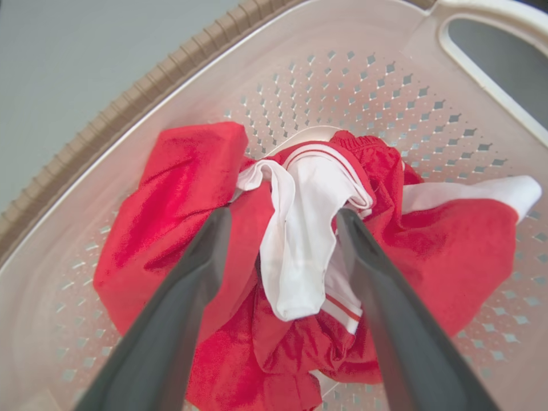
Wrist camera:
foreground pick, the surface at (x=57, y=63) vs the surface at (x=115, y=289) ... The surface at (x=115, y=289).
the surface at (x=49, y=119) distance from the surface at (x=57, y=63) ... 6.4 cm.
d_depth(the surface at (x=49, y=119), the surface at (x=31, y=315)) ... 15.4 cm.
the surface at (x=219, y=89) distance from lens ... 14.9 cm.
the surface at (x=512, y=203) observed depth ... 11.7 cm.
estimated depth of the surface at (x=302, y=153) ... 18.1 cm.
